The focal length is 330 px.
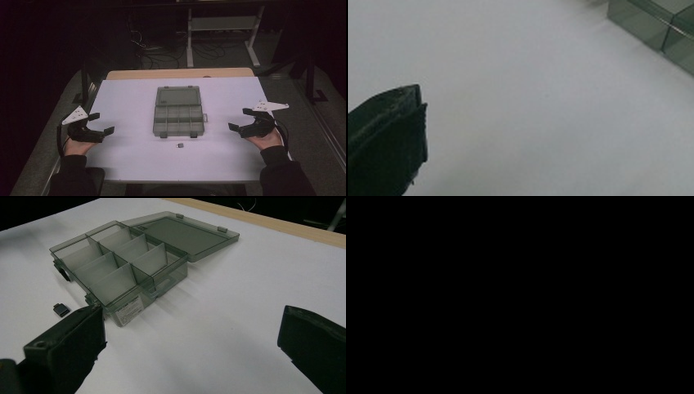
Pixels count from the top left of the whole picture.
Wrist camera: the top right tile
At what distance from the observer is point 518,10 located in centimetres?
31.3

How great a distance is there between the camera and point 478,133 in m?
0.23

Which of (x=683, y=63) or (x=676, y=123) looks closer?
(x=676, y=123)

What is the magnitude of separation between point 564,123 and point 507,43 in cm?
9.3

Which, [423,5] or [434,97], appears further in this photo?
[423,5]

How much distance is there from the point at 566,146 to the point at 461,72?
0.10 m

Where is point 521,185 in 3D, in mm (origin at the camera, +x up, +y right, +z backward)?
(-52, 1, -202)

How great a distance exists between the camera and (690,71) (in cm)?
24.8

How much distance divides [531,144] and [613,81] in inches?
3.28

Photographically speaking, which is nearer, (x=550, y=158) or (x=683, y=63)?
(x=550, y=158)

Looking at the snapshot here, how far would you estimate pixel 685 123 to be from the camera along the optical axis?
0.22 meters

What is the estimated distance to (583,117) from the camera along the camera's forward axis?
0.759 feet

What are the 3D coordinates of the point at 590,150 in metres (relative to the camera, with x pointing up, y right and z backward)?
(-0.034, 0.045, -0.214)

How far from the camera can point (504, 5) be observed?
31.7 cm

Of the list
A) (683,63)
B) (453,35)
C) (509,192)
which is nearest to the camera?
(509,192)

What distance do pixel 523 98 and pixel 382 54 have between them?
0.12 meters

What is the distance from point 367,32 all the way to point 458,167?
16.1cm

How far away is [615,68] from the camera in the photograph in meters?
0.26

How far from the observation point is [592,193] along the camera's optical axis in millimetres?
196

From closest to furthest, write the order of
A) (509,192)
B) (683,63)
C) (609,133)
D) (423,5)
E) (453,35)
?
(509,192), (609,133), (683,63), (453,35), (423,5)

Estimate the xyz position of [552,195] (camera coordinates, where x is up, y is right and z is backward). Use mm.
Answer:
(-57, 19, -197)

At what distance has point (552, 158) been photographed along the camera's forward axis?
0.21 m

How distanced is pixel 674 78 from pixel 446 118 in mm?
174
